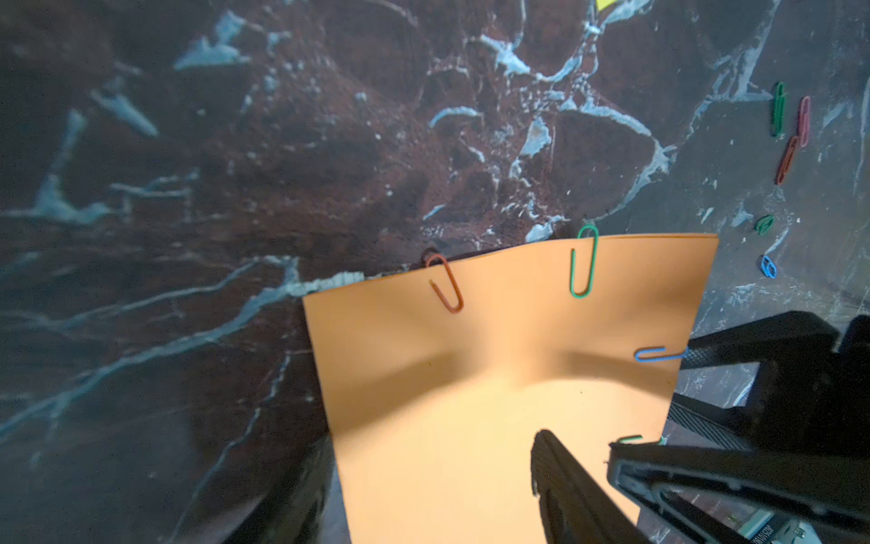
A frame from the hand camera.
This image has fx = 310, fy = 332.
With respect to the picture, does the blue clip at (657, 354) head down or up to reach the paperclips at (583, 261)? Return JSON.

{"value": "up"}

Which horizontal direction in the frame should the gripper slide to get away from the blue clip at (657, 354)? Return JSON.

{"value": "left"}

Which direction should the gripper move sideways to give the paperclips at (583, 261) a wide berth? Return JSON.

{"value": "left"}

